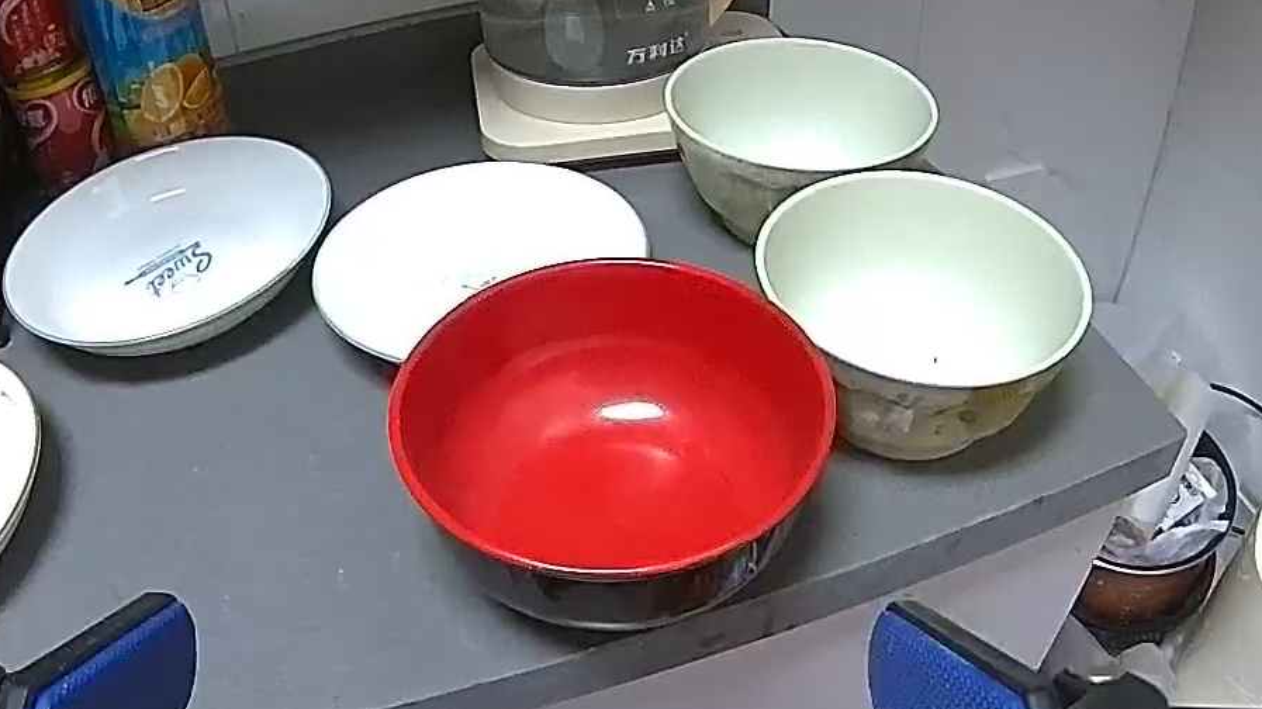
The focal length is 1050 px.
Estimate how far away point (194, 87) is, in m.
0.655
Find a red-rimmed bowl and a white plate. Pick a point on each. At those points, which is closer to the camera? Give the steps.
Red-rimmed bowl: at (622, 436), depth ~ 45.7 cm
White plate: at (411, 253), depth ~ 58.1 cm
Compare the depths: 45.7 < 58.1
Closer: red-rimmed bowl
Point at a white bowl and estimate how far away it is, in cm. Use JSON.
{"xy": [168, 246], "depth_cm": 62.3}
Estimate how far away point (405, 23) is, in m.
0.749
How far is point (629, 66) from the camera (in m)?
0.615
